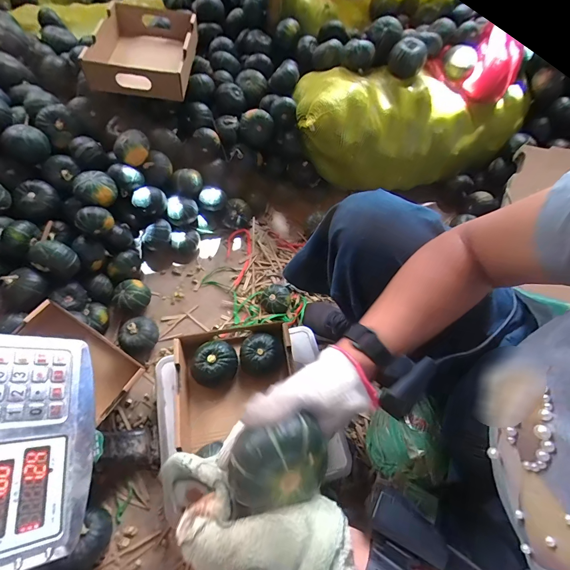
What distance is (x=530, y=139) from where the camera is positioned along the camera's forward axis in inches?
37.10

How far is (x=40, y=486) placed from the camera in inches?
13.80

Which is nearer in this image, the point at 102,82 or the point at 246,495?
the point at 246,495

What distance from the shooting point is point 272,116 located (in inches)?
32.47

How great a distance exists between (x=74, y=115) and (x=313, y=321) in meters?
0.720

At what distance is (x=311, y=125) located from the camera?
2.440 ft

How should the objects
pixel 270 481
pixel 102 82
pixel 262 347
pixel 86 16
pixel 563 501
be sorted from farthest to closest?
1. pixel 86 16
2. pixel 102 82
3. pixel 262 347
4. pixel 270 481
5. pixel 563 501

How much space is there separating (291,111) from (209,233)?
1.266 feet

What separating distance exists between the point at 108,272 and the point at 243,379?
42.4cm

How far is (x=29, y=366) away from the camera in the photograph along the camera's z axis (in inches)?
15.18

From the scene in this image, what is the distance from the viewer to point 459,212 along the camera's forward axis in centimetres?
100.3

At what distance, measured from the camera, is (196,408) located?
1.983 ft

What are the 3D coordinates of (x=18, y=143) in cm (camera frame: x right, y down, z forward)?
(-54.2, -28.8, 65.1)

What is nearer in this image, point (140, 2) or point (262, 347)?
point (262, 347)

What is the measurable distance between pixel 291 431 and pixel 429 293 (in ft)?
0.642

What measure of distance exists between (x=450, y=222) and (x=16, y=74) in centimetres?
120.8

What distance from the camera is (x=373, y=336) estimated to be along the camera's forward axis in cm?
34.8

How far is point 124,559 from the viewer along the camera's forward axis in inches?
22.30

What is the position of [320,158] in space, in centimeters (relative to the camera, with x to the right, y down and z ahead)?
(10.0, -35.7, 90.3)

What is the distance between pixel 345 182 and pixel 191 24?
576mm

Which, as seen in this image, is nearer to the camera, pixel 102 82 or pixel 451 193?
pixel 102 82

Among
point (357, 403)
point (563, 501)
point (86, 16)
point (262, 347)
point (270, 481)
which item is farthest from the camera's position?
point (86, 16)

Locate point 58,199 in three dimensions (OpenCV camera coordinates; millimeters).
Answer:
(-498, -187, 701)
